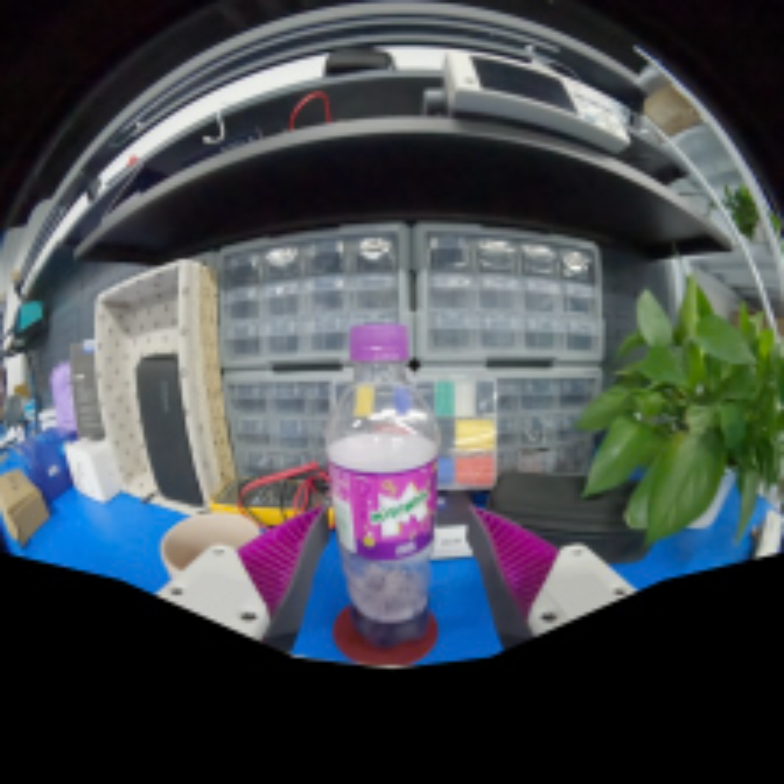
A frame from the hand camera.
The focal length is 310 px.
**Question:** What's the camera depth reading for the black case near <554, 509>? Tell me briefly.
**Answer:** It's roughly 262 mm from the lens.

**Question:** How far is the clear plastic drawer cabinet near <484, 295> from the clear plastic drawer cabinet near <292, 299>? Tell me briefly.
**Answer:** About 249 mm, straight-line.

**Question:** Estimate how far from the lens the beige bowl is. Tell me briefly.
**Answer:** Estimated at 213 mm.

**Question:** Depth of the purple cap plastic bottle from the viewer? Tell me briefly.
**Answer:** Close to 140 mm.

